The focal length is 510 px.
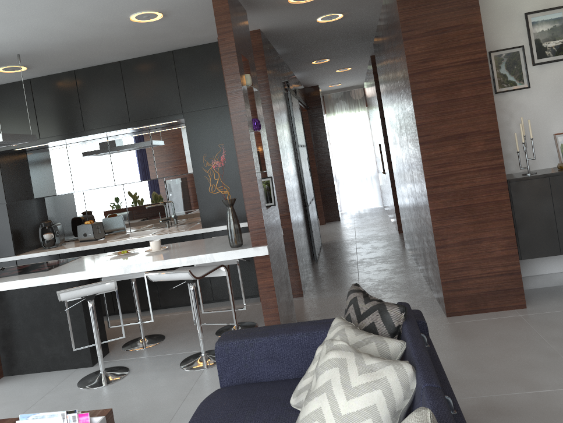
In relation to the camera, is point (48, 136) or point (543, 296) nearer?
point (543, 296)

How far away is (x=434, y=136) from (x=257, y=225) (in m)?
1.42

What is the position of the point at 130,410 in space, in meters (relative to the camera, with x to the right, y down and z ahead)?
(-0.89, 1.17, 3.14)

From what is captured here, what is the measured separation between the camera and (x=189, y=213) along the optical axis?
5.84 metres

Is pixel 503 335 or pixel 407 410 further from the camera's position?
pixel 503 335

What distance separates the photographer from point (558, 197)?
11.9ft

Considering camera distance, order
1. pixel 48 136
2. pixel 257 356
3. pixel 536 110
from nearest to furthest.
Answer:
1. pixel 257 356
2. pixel 536 110
3. pixel 48 136

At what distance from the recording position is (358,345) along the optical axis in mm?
2004

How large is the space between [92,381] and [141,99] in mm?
2685

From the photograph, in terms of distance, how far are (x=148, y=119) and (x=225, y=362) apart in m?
3.20

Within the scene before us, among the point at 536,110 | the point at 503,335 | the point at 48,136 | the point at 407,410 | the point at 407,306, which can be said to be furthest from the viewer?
the point at 48,136

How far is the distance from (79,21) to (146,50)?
1.19m

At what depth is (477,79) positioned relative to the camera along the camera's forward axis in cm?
357

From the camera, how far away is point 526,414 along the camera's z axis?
243 centimetres

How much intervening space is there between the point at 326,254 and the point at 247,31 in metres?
3.50

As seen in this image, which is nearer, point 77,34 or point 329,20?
point 77,34

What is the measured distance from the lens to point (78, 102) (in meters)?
5.15

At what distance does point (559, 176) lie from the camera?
3616 millimetres

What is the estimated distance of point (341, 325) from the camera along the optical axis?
85.4 inches

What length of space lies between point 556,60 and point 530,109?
0.42m

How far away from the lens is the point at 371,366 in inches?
68.3

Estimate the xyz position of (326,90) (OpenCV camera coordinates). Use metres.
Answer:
(0.92, -2.48, 10.34)

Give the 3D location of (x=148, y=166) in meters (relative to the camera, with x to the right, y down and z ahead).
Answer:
(-1.47, -0.50, 5.63)
